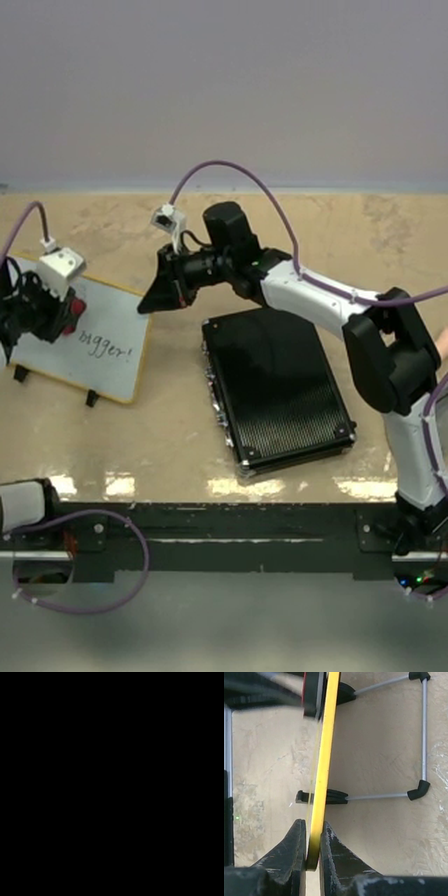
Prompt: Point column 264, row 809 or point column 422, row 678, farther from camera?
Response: point column 264, row 809

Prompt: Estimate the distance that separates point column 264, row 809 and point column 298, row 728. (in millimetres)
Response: around 144 mm

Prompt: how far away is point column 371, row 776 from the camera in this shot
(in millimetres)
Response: around 312 mm

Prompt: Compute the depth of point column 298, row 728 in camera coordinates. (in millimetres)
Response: around 415 mm

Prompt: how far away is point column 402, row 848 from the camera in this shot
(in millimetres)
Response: around 266 mm

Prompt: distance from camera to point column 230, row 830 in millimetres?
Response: around 440 mm

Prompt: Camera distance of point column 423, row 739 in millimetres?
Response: around 288 mm

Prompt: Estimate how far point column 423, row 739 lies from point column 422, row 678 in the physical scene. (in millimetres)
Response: around 78 mm

